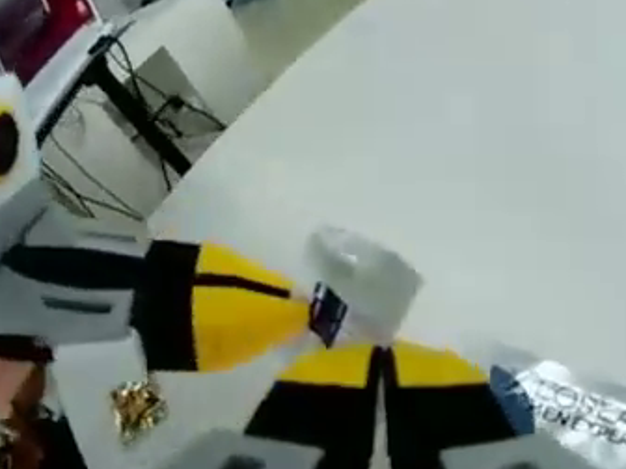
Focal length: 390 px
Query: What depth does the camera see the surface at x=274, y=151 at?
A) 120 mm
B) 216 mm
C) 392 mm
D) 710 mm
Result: C) 392 mm
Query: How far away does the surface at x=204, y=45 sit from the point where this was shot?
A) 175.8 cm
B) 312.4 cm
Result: A) 175.8 cm
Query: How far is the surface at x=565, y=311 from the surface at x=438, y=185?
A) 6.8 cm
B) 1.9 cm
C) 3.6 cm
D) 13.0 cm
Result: D) 13.0 cm
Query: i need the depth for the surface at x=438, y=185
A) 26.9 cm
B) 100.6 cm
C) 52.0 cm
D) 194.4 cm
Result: A) 26.9 cm
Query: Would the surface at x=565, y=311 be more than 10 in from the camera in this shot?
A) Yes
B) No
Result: B) No
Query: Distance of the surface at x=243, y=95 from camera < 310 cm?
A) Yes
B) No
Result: A) Yes
